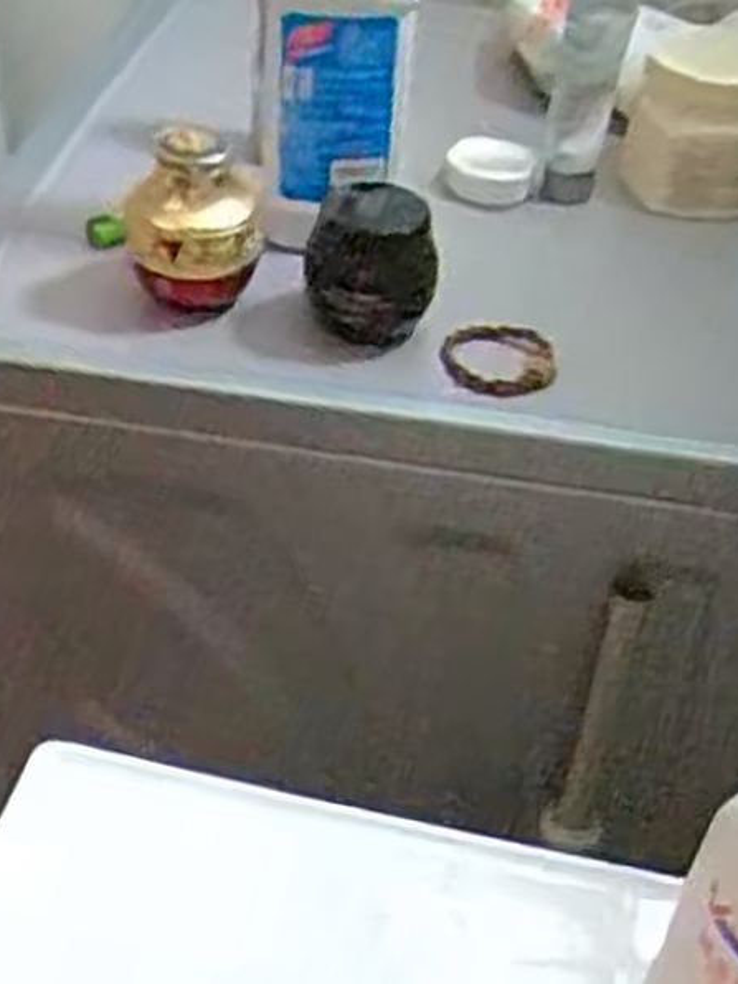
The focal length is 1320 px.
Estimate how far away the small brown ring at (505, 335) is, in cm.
72.2
